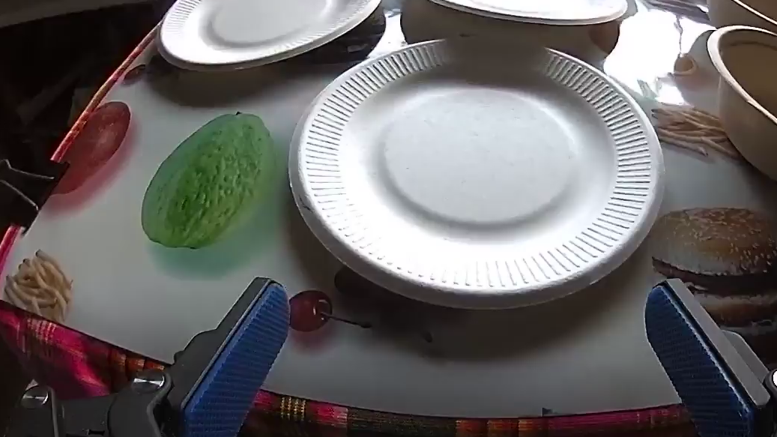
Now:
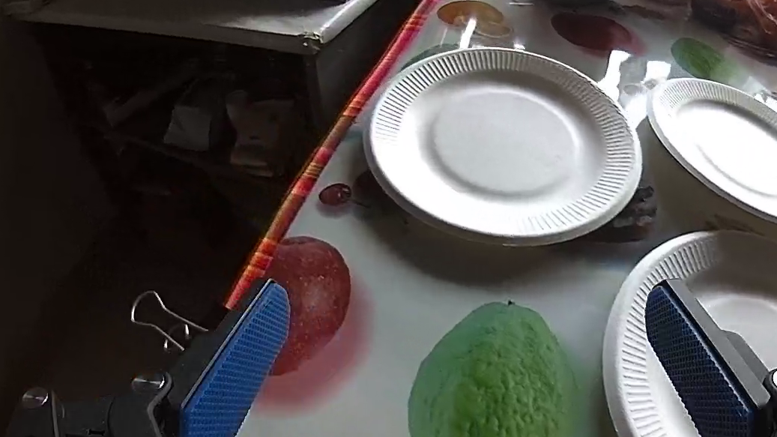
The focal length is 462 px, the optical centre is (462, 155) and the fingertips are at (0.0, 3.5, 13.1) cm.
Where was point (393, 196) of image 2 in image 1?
[167, 58]
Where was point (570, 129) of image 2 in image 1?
out of view
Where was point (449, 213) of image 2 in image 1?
[202, 59]
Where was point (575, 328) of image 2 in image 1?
[286, 123]
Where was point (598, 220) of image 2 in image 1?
[319, 41]
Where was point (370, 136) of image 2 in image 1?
[162, 29]
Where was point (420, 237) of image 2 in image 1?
[186, 83]
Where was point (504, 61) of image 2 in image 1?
out of view
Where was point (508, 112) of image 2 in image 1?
out of view
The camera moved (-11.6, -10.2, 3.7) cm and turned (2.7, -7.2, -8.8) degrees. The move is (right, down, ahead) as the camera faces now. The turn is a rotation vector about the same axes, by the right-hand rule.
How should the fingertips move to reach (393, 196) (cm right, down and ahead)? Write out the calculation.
In image 1: (167, 58)
Lens distortion: too large to triangulate
Depth by eye ≈ 24.9 cm
Right of the camera = (x - centre x) · depth / focal length = (393 - 462) · 24.9 / 462 = -3.7 cm
Down from the camera = (y - centre y) · depth / focal length = (196 - 155) · 24.9 / 462 = 2.2 cm
From the fingertips = (right, down, depth) - fingertips = (-3.7, 2.2, 24.9) - (0.0, 3.5, 13.1) = (-3.7, -1.3, 11.8) cm
Is that point where the fingertips would close? no
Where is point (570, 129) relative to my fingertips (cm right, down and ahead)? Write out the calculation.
In image 1: out of view, so can't triangulate
Depth by eye ≈ 30.9 cm
Right of the camera ≈ 7.4 cm
Down from the camera ≈ -1.8 cm
From the fingertips = (right, down, depth) - fingertips = (7.4, -1.8, 30.9) - (0.0, 3.5, 13.1) = (7.4, -5.3, 17.8) cm
Is that point where the fingertips would close? no
